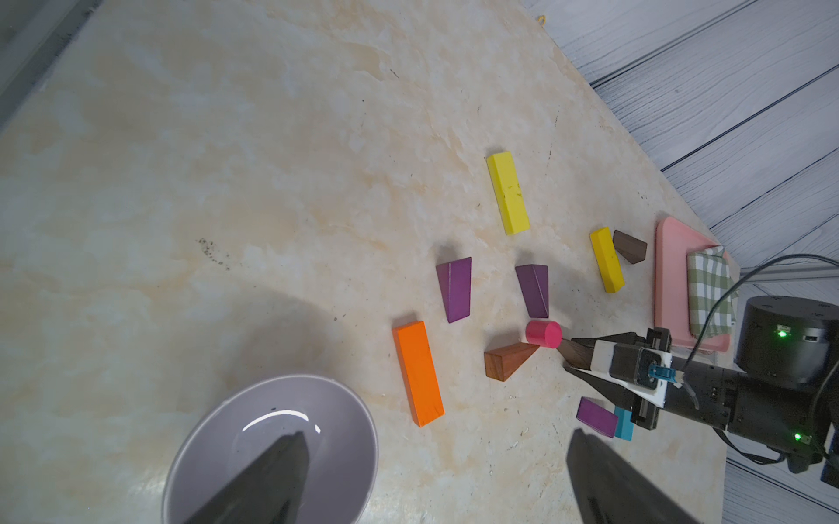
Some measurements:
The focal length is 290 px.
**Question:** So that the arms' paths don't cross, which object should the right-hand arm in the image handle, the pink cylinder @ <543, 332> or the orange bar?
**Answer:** the pink cylinder

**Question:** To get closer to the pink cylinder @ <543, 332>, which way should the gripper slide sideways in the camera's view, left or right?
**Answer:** right

